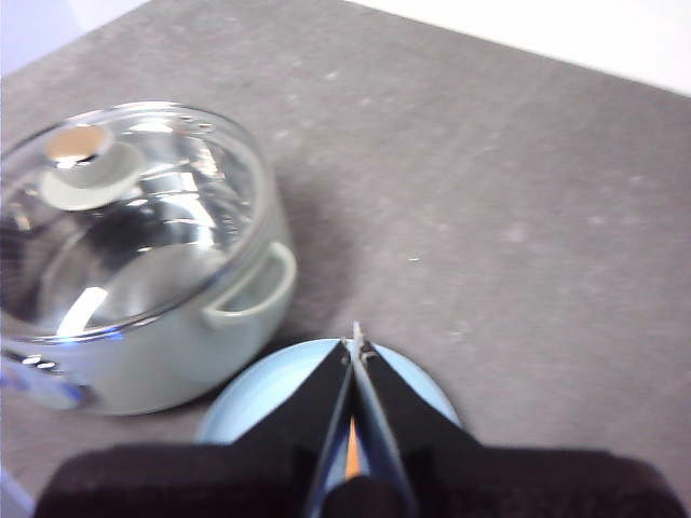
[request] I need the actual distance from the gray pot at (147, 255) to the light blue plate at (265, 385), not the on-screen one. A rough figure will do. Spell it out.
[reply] Nineteen centimetres.
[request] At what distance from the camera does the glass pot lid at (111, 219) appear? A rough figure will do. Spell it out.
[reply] Forty-six centimetres.
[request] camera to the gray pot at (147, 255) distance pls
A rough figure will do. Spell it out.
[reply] Forty-eight centimetres.
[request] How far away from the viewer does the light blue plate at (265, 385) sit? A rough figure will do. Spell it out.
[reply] Forty centimetres.
